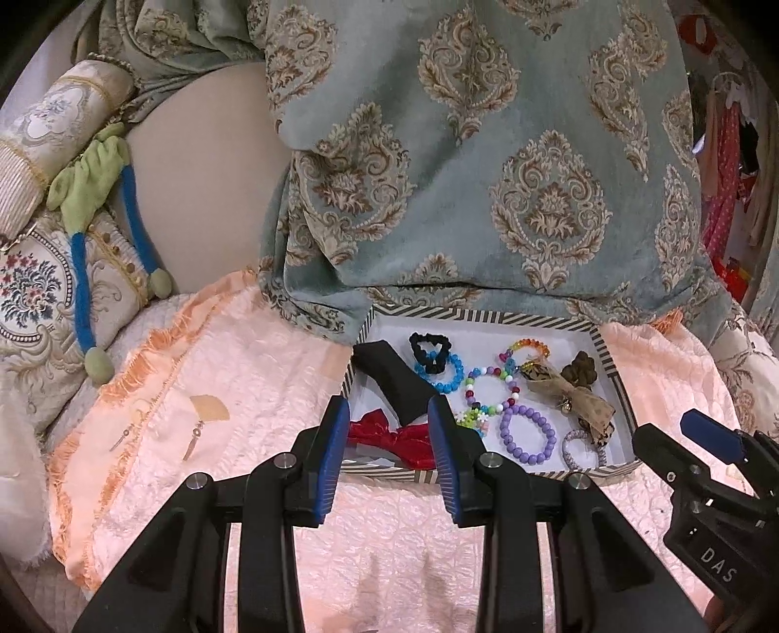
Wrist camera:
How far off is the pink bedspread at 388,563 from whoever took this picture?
Roughly 18.9 centimetres from the viewpoint.
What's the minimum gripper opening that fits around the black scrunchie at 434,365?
My estimate is 4.3 centimetres.
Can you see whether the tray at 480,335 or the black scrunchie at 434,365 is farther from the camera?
The more distant is the tray.
